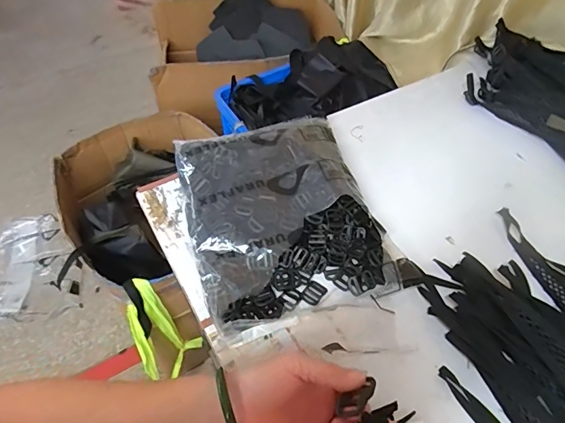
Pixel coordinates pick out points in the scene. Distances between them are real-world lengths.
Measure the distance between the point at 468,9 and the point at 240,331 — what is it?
0.822 metres

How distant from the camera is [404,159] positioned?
28.34 inches

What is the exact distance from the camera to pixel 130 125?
1.149 metres

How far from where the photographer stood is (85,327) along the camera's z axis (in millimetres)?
1299

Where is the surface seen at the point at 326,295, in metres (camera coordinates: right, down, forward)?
(0.060, 0.112, 0.560)

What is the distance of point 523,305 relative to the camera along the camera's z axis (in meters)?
0.487

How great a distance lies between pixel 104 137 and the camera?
3.654ft

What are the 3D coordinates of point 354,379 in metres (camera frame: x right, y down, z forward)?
(0.057, 0.133, 0.327)

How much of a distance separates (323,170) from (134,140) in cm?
72.8

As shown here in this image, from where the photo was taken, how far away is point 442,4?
103.0cm

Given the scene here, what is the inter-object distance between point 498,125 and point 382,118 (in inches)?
8.52

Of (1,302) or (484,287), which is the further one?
(1,302)

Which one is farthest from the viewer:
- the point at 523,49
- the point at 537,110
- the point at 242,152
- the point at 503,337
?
the point at 523,49

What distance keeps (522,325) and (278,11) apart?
50.19 inches

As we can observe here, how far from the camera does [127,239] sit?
1.043 m

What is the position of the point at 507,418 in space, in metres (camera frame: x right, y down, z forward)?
(0.254, 0.234, 0.458)

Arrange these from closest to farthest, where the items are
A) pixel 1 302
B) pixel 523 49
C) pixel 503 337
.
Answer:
pixel 503 337, pixel 523 49, pixel 1 302

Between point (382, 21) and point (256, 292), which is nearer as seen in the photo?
point (256, 292)

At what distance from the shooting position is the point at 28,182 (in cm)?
163.9

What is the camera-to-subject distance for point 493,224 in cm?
62.1

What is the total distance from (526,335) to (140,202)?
56.7cm

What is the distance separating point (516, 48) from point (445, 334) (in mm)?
651

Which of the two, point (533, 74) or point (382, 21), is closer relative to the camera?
point (533, 74)
